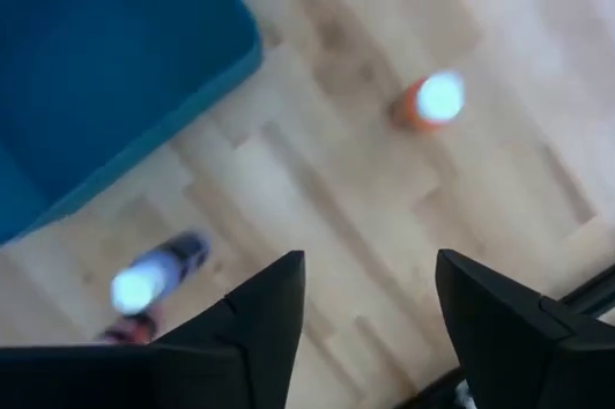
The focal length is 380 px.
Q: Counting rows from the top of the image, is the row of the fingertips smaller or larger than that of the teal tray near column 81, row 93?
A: Larger.
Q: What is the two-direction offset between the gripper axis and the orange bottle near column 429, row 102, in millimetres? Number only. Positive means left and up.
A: (-39, 35)
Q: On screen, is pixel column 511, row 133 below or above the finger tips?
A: Above.
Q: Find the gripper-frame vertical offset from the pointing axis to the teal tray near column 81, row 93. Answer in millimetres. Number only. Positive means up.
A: 35
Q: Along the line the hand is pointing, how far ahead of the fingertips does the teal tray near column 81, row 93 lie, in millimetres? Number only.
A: 230
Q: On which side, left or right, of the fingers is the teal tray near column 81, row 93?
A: left
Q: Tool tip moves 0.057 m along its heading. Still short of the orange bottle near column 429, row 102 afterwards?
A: Yes.
